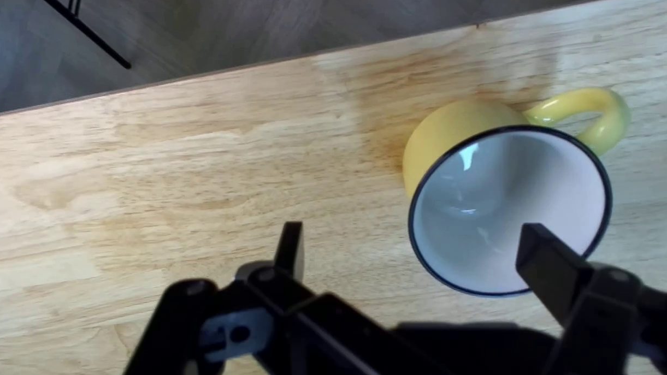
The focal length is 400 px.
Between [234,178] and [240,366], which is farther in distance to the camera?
[240,366]

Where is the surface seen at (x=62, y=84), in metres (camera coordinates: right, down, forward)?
(-0.656, -0.249, 0.980)

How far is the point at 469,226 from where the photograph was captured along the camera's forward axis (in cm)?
27.0

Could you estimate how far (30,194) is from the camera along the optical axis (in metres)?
0.304

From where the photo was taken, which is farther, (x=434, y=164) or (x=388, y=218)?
(x=388, y=218)

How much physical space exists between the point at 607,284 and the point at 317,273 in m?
0.233

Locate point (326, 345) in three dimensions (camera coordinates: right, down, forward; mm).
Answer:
(-1, 33, 84)

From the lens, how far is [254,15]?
903mm

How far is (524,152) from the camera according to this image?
0.256 meters

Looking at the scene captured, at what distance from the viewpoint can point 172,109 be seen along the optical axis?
27.1 cm

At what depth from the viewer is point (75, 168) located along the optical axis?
293 millimetres

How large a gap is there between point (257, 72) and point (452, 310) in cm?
23.9

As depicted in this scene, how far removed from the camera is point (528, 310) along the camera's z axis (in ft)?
1.068

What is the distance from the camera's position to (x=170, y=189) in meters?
0.296

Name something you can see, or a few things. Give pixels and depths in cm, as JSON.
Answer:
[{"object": "cup", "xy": [500, 202], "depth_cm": 27.3}]

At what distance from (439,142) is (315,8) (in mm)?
789

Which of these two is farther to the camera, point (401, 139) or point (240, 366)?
point (240, 366)

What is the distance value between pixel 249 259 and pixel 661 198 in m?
0.303
